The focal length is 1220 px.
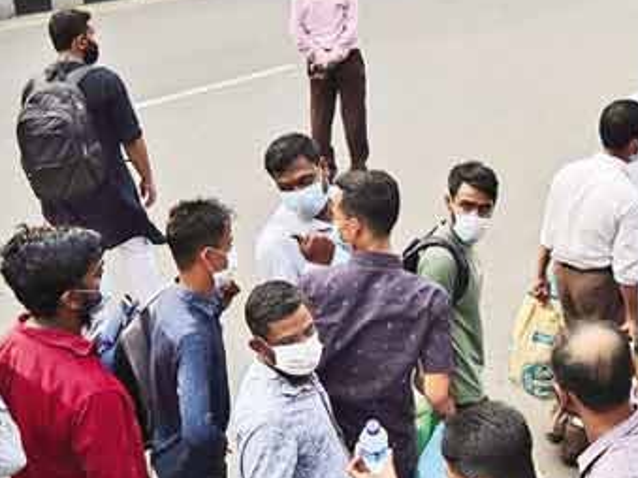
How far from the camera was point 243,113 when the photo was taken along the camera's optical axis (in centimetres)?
850

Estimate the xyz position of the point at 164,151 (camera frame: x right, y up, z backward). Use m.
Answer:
(-0.94, 0.54, -7.79)

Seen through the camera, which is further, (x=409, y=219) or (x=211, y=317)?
(x=409, y=219)

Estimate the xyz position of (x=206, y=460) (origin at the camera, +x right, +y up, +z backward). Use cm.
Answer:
(-27, -55, -311)

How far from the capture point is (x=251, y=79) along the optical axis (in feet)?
30.8

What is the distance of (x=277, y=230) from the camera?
3.90 m

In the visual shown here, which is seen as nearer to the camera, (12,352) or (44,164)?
(12,352)

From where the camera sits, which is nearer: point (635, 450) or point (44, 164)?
point (635, 450)

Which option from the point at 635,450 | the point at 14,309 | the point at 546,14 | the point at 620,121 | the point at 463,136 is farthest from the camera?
the point at 546,14

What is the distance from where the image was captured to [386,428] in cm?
320

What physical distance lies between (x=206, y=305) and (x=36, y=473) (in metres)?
0.57

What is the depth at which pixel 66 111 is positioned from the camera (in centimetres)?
451

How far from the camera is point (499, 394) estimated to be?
16.0 ft

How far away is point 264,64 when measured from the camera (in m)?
9.83

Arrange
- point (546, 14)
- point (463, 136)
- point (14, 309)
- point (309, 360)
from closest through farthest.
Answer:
1. point (309, 360)
2. point (14, 309)
3. point (463, 136)
4. point (546, 14)

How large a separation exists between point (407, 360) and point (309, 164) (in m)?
1.06

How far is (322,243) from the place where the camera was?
388 centimetres

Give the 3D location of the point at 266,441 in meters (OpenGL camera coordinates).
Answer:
(-0.11, -0.44, -2.71)

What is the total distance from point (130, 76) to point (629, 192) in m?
6.15

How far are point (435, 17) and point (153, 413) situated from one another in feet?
28.5

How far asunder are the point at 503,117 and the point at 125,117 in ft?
12.6

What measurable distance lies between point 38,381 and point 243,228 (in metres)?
3.91

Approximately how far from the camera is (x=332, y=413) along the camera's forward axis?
3088 mm
